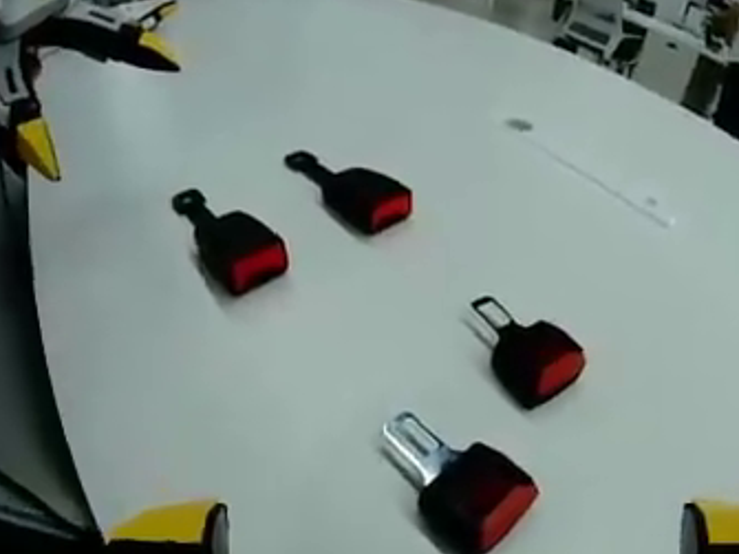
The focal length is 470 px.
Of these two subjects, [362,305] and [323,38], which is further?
[323,38]

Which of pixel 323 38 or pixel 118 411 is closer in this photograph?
pixel 118 411

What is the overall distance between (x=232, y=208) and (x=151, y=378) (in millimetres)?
201

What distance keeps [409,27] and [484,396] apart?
3.541ft

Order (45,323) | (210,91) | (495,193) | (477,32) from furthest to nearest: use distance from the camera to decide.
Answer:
(477,32) → (210,91) → (495,193) → (45,323)

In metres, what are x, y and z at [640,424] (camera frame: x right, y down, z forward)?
(0.198, 0.108, 0.290)

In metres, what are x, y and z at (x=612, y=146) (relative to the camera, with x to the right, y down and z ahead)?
(0.404, -0.230, 0.697)

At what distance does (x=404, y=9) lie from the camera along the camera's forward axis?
4.181 ft

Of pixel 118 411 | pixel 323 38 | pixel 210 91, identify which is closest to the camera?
pixel 118 411

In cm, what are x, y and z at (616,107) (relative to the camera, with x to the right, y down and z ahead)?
(53.4, -39.0, 88.6)

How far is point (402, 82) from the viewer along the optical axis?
75.5 cm

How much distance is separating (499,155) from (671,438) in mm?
424

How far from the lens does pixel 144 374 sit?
288 millimetres

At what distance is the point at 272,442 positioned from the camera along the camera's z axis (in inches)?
10.33

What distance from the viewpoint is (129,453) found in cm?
24.3

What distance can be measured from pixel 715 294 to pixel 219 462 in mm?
522

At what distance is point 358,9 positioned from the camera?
48.14 inches

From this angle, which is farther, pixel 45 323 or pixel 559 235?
pixel 559 235

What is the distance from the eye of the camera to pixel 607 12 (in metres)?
2.734

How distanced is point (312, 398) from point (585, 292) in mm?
266

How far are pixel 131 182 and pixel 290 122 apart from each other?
0.223 meters

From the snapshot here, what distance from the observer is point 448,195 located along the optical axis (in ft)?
1.622

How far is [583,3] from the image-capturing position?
9.209ft
